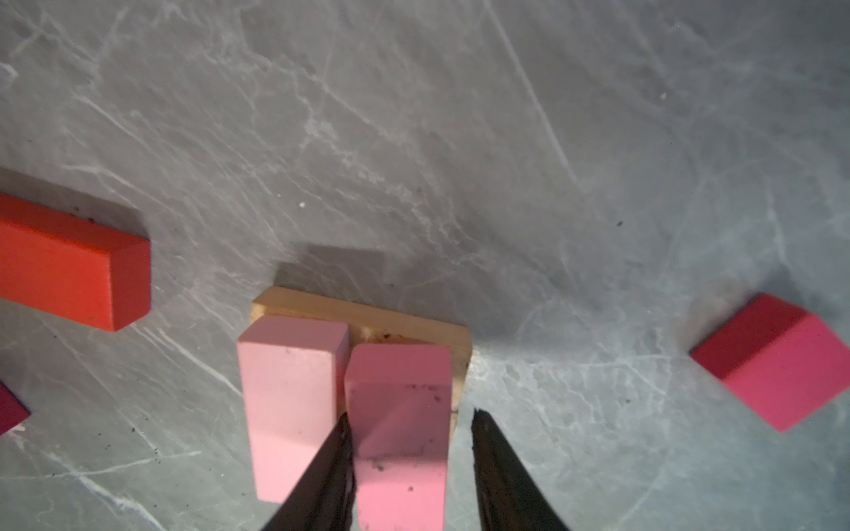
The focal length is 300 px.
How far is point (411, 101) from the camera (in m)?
0.091
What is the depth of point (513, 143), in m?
0.093
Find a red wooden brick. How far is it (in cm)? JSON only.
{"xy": [75, 268], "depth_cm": 9.8}
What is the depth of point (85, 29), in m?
0.091
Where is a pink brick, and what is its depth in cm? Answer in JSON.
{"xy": [293, 352], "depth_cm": 8.5}
